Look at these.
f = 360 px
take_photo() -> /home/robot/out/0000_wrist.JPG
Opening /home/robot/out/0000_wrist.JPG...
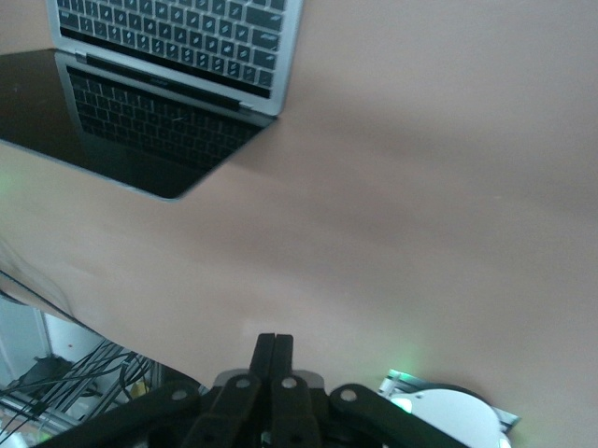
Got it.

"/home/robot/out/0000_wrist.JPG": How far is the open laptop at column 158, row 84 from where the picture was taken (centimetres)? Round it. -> around 41 cm
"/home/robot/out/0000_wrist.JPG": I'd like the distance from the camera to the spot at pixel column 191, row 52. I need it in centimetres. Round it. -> around 40 cm
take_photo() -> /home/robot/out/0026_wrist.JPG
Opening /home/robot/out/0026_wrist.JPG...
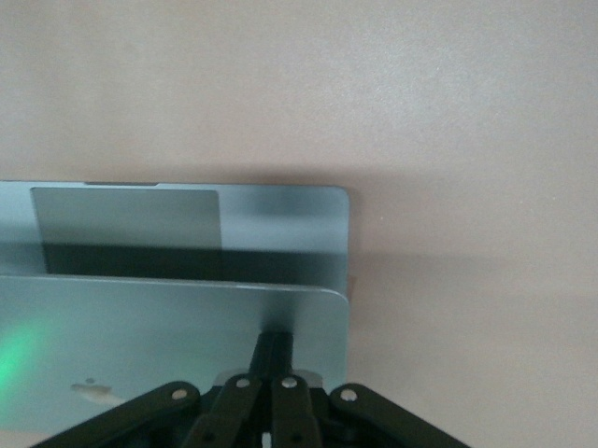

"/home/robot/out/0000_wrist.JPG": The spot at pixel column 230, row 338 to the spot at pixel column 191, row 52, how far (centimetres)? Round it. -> around 45 cm
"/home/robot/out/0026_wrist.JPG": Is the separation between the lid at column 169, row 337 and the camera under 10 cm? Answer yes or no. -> no
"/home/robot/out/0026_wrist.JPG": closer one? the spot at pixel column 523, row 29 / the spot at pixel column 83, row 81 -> the spot at pixel column 523, row 29
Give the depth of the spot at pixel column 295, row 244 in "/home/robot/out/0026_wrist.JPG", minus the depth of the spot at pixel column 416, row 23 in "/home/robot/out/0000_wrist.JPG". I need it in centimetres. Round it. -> -10 cm
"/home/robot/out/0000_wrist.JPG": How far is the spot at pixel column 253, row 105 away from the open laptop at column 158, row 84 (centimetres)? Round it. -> around 12 cm
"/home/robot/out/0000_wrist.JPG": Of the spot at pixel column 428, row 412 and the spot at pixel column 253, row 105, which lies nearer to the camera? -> the spot at pixel column 253, row 105
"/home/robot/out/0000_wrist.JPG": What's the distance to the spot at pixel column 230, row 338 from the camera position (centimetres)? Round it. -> around 63 cm
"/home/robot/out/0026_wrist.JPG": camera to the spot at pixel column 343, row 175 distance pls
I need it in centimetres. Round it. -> around 23 cm
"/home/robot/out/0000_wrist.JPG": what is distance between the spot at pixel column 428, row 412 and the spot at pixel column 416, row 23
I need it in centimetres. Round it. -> around 50 cm
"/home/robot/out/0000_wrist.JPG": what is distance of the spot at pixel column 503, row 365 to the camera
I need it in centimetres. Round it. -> around 49 cm
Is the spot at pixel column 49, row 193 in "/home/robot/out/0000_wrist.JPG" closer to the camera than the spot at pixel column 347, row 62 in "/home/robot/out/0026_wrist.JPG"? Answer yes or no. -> no
